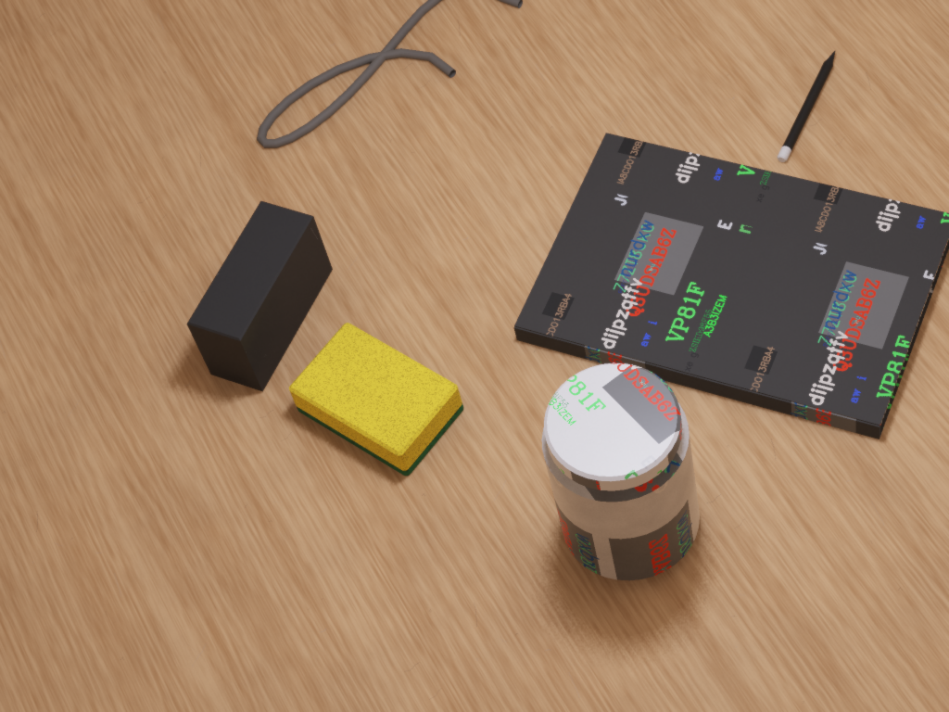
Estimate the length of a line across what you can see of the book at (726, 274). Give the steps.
True size ≈ 24.8 cm
Opposite edges: (560, 229), (920, 328)
Size in the image = √((920 − 560)² + (328 − 229)²) = 373 px
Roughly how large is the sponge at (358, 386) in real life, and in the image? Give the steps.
True size ≈ 9.9 cm
Opposite edges: (313, 359), (440, 436)
Size in the image = √((440 − 313)² + (436 − 359)²) = 149 px
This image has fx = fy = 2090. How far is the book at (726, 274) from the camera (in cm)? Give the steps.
Depth = focal length × true size / size in the image = 2090 × 24.8 / 373 = 139.0 cm
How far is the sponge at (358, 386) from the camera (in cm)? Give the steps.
Depth = focal length × true size / size in the image = 2090 × 9.9 / 149 = 138.9 cm
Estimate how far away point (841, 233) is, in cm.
136.8
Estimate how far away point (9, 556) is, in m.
1.35
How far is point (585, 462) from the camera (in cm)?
117.8
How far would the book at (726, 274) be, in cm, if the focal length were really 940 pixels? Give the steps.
Depth = focal length × true size / size in the image = 940 × 24.8 / 373 = 62.5 cm
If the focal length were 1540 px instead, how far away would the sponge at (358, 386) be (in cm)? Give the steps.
Depth = focal length × true size / size in the image = 1540 × 9.9 / 149 = 102.3 cm
